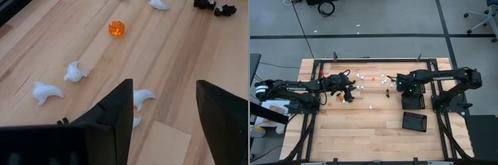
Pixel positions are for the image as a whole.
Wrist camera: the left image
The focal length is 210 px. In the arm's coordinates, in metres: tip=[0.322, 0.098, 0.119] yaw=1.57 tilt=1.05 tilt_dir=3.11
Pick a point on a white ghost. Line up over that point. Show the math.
White ghost: at (142, 95)
Spot straight below the gripper: (159, 154)
Error right in the picture: about -0.019 m
Error up in the picture: about 0.061 m
Picture right, in the arm's axes = (cos(yaw), sin(yaw)) = (cos(1.57), sin(1.57)) = (0.001, 1.000)
Picture up, in the arm's axes = (-sin(yaw), cos(yaw)) = (-1.000, 0.001)
Move = error right * picture right + error up * picture up = -0.019 * (0.001, 1.000) + 0.061 * (-1.000, 0.001) = (-0.061, -0.019) m
Target = tip + move = (0.322, 0.098) + (-0.061, -0.019) = (0.261, 0.079) m
Distance to move = sqrt((-0.061)^2 + (-0.019)^2) = 0.064 m
Lined up to begin with (within 0.02 m)? 0.064 >= 0.02, so no
